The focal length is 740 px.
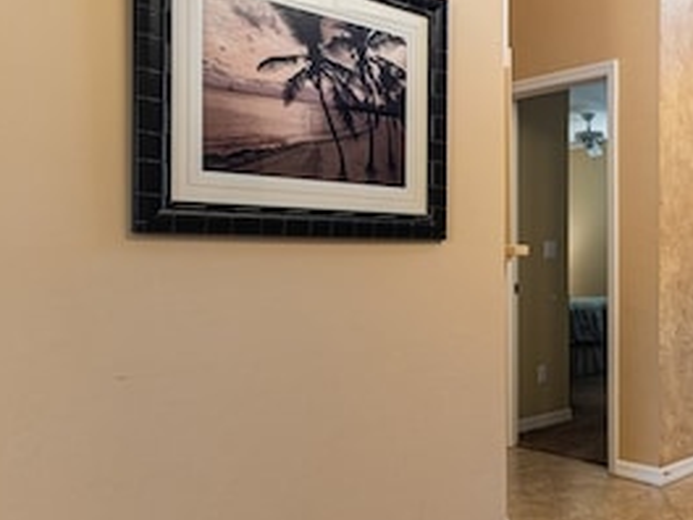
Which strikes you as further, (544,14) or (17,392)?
(544,14)

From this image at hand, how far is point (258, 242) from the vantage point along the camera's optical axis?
5.92 ft

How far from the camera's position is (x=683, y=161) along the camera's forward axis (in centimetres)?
342

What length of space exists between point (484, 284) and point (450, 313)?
152 millimetres

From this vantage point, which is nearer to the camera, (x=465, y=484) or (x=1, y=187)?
(x=1, y=187)

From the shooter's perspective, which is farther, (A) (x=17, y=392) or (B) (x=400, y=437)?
(B) (x=400, y=437)

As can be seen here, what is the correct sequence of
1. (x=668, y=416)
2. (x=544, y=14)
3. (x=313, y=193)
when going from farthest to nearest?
1. (x=544, y=14)
2. (x=668, y=416)
3. (x=313, y=193)

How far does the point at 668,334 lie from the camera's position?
3.35 meters

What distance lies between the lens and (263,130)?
1.79 metres

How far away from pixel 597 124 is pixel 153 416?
7018 mm

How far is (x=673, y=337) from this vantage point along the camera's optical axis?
337 centimetres

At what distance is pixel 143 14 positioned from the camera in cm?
165

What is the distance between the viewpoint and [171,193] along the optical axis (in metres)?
1.68

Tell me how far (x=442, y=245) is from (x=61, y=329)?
96cm

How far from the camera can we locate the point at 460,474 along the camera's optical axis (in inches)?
83.0

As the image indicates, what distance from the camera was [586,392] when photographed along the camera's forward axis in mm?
5778

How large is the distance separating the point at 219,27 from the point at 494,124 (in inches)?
33.4

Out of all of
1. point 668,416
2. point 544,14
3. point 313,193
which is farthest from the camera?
point 544,14

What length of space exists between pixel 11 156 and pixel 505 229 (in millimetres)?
1279

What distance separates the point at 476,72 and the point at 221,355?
108 centimetres

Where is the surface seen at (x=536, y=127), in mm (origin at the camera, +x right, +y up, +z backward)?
(1236, 859, -4674)

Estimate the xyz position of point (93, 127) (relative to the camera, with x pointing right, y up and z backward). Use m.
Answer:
(-0.46, 0.26, -1.62)

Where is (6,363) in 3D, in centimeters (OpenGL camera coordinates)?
(-58, -19, -153)
